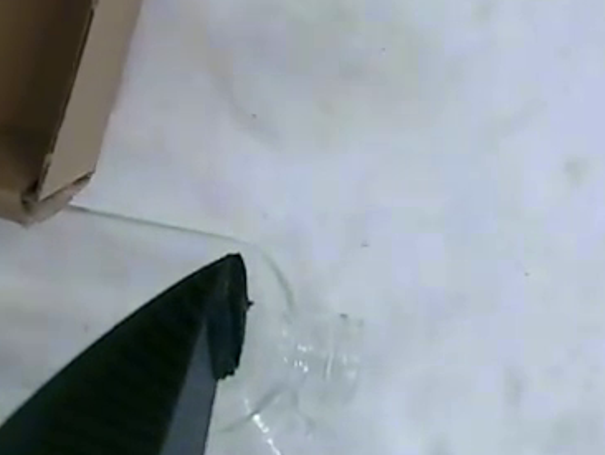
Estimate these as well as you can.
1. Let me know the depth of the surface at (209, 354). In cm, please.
12
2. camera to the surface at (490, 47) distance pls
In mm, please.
180
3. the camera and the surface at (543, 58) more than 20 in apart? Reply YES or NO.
NO
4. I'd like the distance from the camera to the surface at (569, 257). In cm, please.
19
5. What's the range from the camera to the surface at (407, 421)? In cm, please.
20
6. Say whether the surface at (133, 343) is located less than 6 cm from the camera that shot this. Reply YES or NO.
NO
